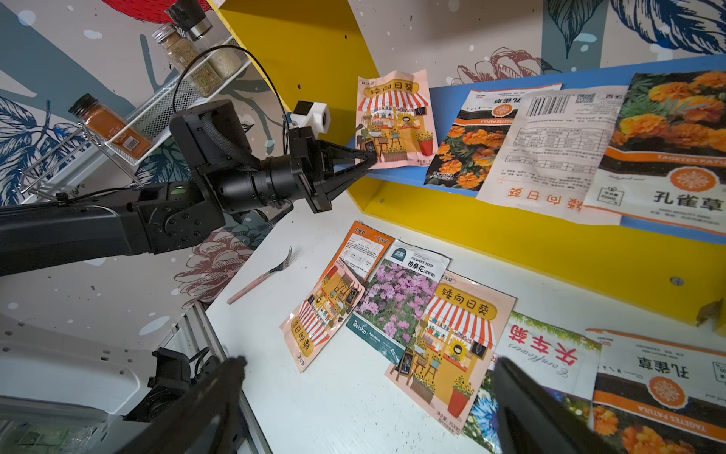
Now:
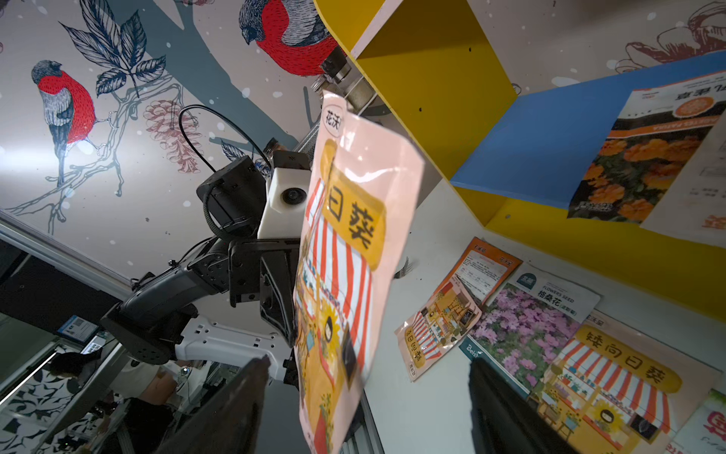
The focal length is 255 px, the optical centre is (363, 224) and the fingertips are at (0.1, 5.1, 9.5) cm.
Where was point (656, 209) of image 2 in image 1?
[483, 179]
